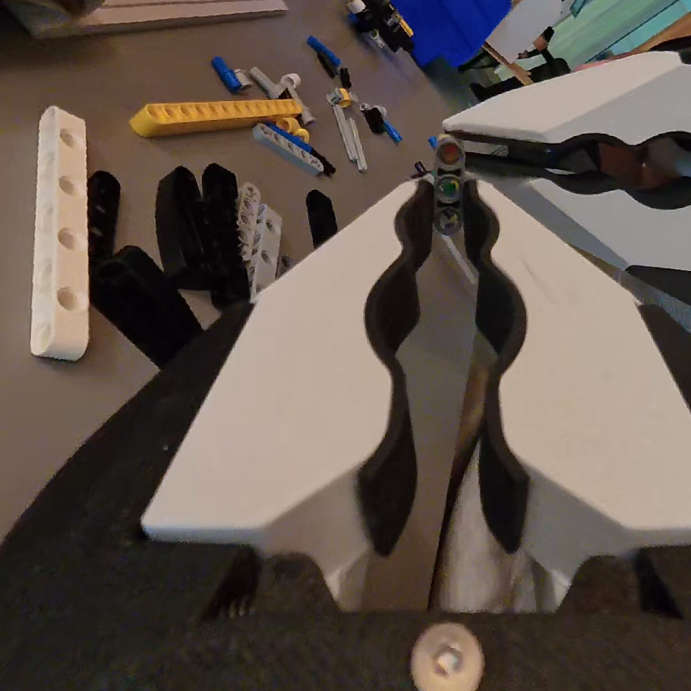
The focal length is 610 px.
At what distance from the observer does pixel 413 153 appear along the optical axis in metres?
0.406

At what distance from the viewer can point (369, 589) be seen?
18.8 centimetres

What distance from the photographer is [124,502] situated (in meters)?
0.076

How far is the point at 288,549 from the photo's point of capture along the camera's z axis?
0.230ft

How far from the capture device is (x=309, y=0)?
1.271ft

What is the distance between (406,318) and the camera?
0.106 meters

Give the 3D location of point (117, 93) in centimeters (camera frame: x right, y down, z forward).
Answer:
(-7.0, -8.2, 20.0)

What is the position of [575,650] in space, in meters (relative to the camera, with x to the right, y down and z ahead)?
(0.020, 0.025, 0.053)

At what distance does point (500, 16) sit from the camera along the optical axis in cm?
48.4

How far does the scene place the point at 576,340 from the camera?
0.277 feet

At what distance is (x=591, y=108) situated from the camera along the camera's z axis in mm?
140
